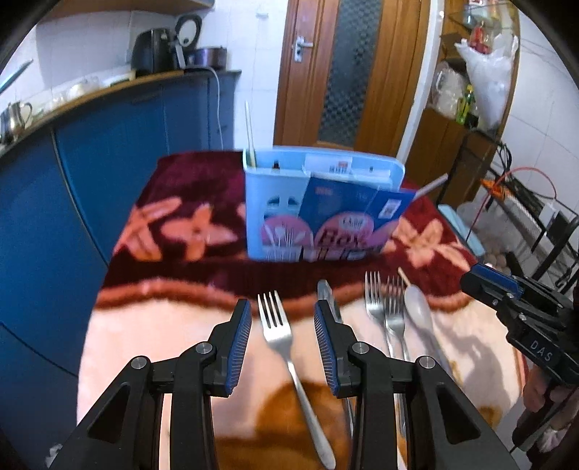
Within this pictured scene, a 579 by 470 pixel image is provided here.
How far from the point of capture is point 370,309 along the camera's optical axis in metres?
0.22

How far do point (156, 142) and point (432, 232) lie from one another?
0.89m

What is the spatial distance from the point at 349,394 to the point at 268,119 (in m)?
1.57

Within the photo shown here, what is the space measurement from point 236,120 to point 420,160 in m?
1.22

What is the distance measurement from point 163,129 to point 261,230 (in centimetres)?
76.3

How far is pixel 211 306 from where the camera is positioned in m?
0.20

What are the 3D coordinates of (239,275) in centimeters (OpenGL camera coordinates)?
(-4.8, -3.0, -23.6)

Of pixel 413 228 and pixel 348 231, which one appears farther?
pixel 413 228

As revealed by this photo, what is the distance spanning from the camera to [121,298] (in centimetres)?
19.3

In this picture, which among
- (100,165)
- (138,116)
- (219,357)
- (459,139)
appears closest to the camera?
(219,357)

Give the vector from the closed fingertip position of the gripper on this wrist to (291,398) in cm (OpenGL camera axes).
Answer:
(0.6, -8.9, -2.2)

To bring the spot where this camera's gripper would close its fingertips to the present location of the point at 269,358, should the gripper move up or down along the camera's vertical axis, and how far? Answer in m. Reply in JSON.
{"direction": "down", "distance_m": 0.061}

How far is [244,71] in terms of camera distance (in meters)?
1.10

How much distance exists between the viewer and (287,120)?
1.29 meters

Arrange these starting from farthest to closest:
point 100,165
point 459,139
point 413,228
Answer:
point 459,139 > point 100,165 > point 413,228

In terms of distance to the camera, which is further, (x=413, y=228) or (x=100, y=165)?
(x=100, y=165)

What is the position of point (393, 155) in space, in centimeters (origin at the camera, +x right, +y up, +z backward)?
(76.0, 64.2, -132.9)

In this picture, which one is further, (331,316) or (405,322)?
(405,322)

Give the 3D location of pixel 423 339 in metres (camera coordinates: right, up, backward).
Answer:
(0.151, -0.101, -0.195)

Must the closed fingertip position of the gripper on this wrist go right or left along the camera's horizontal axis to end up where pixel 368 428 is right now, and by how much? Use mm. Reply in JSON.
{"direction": "right", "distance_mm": 22}

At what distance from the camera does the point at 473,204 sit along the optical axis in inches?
19.69

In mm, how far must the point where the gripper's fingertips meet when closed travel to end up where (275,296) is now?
92

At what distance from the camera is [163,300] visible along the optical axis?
20.1 centimetres

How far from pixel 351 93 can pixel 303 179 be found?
1.35 m

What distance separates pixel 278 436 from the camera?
0.13 metres

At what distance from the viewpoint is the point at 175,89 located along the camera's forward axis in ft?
2.11

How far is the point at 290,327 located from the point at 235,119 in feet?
5.05
